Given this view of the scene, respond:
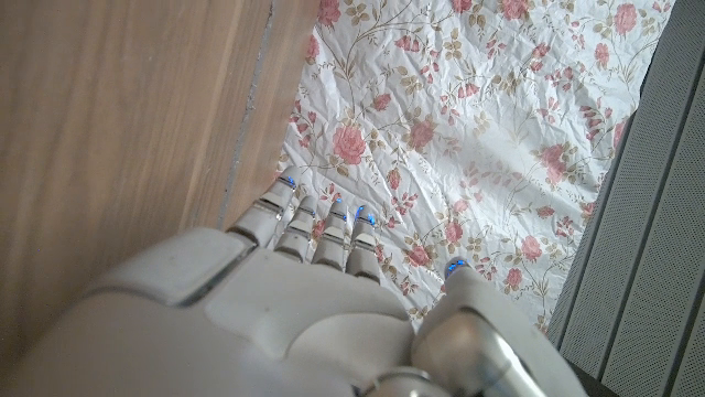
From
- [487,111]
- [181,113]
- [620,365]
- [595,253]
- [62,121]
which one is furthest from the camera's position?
[595,253]

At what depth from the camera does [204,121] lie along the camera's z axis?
203 millimetres

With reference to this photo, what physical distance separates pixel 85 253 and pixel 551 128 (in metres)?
0.815

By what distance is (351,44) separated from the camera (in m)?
0.541

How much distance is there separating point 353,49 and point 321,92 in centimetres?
11.1

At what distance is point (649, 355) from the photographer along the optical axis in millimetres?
1027

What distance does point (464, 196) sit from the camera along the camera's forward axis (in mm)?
618

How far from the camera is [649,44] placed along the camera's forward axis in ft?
2.028

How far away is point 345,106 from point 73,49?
0.497 meters

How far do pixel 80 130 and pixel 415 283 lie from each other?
620 mm

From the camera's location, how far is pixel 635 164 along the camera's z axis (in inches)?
48.55

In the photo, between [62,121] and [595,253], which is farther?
[595,253]

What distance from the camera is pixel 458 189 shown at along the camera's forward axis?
2.018 feet

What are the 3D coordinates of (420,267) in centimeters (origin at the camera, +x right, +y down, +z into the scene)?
(16.0, 14.0, 62.2)

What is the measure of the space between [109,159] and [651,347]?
1.718 metres

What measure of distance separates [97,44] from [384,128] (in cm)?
51.6

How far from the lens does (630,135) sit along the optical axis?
4.165 ft

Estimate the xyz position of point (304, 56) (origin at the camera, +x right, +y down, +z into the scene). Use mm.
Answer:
(-110, -292, 519)

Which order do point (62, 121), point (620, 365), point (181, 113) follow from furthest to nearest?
point (620, 365) > point (181, 113) > point (62, 121)

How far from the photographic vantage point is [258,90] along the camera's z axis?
306 mm

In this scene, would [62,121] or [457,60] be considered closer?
[62,121]

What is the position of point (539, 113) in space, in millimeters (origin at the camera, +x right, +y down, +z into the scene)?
(446, -213, 604)
